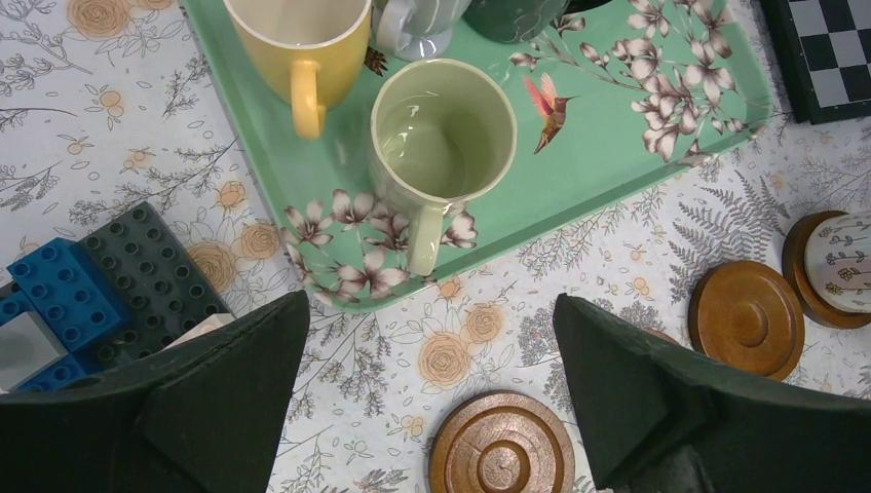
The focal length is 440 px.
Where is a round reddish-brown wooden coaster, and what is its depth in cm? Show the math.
Location: (503, 452)
Edges: (434, 442), (570, 442)
Apparent size = 570 - 434 = 136 px
Real size ≈ 10.4 cm
Distance = focal length * real size / apparent size = 440 * 10.4 / 136 = 33.6 cm
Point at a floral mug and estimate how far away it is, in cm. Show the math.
Location: (839, 243)
Edges: (837, 217), (837, 308)
Apparent size = 308 - 217 = 91 px
Real size ≈ 8.1 cm
Distance = focal length * real size / apparent size = 440 * 8.1 / 91 = 39.2 cm
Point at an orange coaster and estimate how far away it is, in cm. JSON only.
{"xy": [745, 307], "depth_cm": 38.2}
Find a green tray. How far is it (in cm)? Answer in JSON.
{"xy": [645, 128], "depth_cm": 38.9}
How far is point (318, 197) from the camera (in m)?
0.325
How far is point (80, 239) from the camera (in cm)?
28.6
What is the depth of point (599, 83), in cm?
38.5
